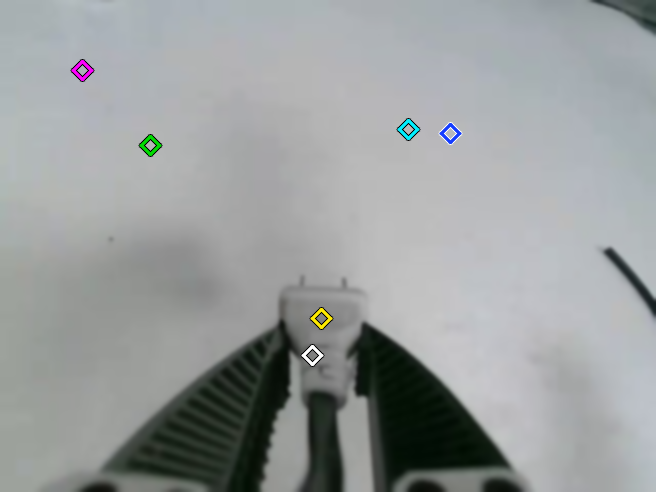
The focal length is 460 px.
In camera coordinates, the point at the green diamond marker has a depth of 195 millimeters.
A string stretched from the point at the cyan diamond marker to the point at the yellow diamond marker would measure 156 millimeters.
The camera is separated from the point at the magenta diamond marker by 198 millimeters.
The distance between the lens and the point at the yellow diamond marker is 122 millimeters.
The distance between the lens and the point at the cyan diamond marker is 247 millimeters.
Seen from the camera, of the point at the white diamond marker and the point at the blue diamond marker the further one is the point at the blue diamond marker.
